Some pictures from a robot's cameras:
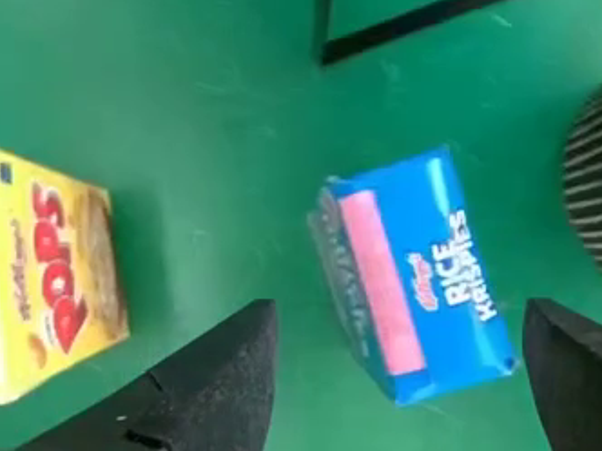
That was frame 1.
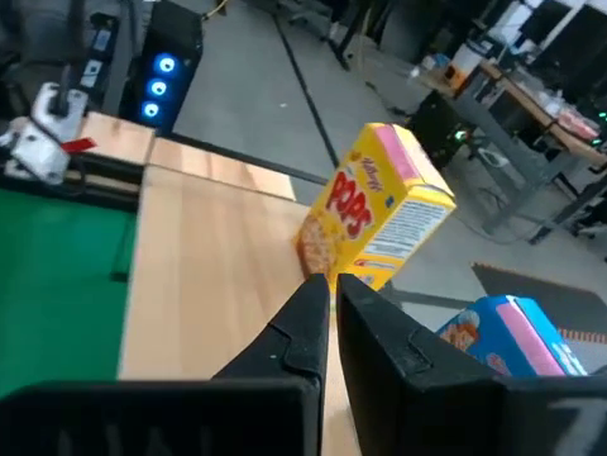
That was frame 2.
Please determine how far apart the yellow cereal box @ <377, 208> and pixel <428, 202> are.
3.1 centimetres

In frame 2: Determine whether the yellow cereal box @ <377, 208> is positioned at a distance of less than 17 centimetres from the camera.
No

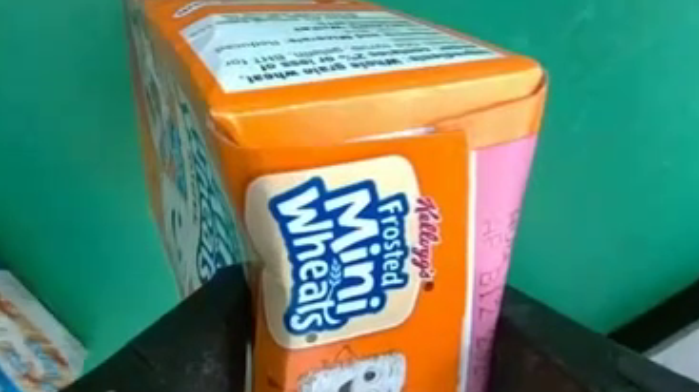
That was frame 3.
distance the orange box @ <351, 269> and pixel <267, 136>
1.9 centimetres

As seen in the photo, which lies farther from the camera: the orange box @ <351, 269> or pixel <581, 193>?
Pixel <581, 193>

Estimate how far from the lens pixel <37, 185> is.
21.4 centimetres

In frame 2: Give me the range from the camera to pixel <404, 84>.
467.5 centimetres

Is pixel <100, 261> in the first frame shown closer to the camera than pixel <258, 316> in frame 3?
No

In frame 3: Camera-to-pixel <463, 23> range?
22.2 centimetres

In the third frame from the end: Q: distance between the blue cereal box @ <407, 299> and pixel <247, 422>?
9.5 centimetres

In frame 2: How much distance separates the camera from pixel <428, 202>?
24.4 centimetres

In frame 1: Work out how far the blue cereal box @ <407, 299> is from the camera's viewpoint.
17.3 centimetres

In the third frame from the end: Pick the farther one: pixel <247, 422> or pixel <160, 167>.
Pixel <160, 167>

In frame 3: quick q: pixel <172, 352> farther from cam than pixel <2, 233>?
No

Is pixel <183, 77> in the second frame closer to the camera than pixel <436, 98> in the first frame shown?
No

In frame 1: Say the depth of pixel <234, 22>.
30.7 centimetres

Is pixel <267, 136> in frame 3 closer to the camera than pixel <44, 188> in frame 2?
Yes

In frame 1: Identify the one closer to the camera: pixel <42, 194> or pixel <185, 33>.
Pixel <42, 194>

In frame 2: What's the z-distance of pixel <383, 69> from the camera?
471.0 centimetres

